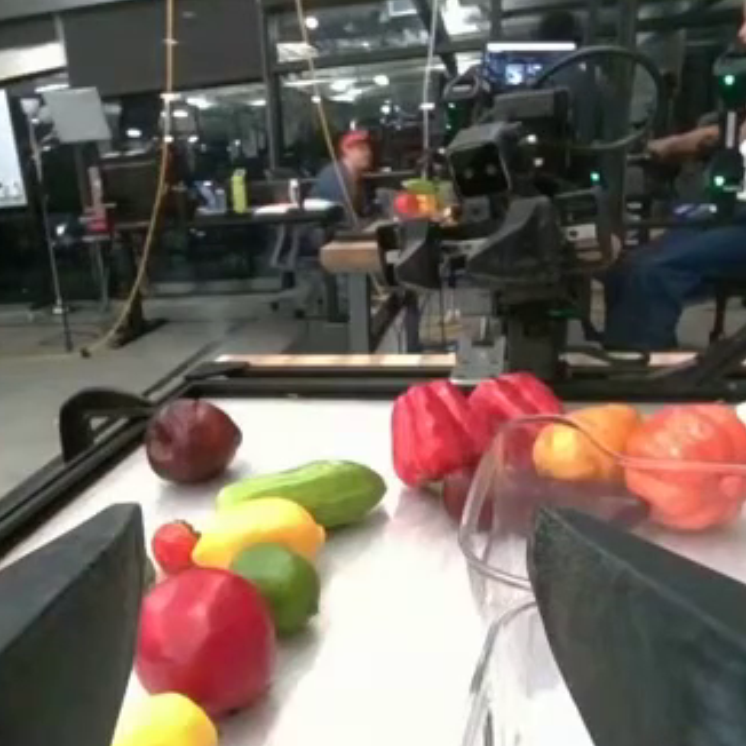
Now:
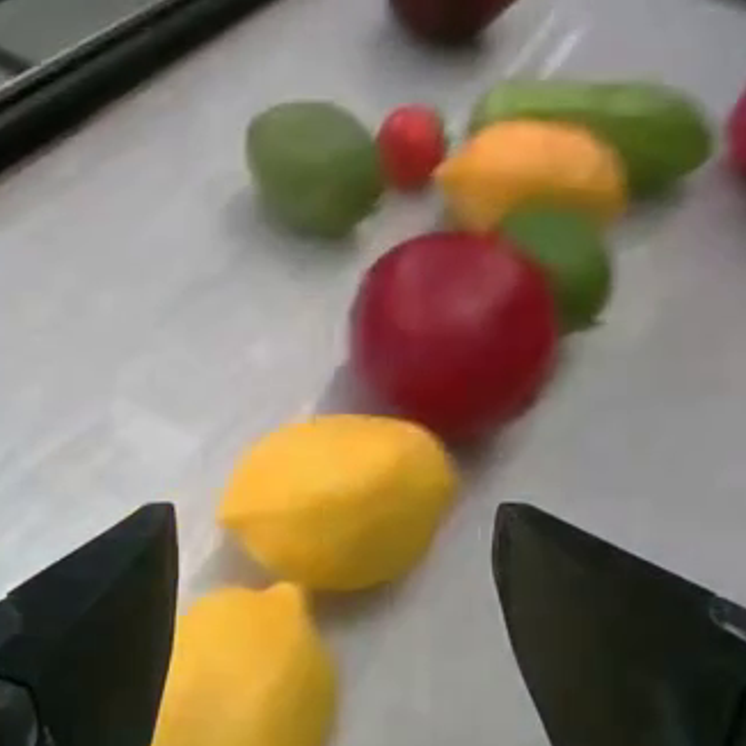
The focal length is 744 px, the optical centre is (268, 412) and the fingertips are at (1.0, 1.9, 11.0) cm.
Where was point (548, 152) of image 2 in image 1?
[251, 515]
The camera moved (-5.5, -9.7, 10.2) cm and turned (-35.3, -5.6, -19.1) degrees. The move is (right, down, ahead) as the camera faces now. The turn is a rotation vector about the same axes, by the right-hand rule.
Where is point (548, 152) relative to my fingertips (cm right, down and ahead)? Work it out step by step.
Match in image 1: (251, 515)
Lens distortion: small
Corrected for the turn = (251, 515) rotated by (35.3, 5.6, 19.1) degrees = (375, 36)
Shift in x = 375 − 548 = -173 px
Pixels from centre = 375 − 268 = 107 px
Depth = (focal length × move right − pixels from centre × move ahead) / shift = (744 × (-5.5) − 107 × 10.2) / (-173) = (-4092 − 1091.4) / (-173) = -5183.4 / (-173) = 30.0 cm
Right of the camera ≈ 11.3 cm
Down from the camera ≈ -10.6 cm
Offset = (right, down, depth) − fingertips = (11.3, -10.6, 30.0) − (1.0, 1.9, 11.0) = (10.3, -12.5, 19.0) cm
Would closing now pinch that exact spot? no
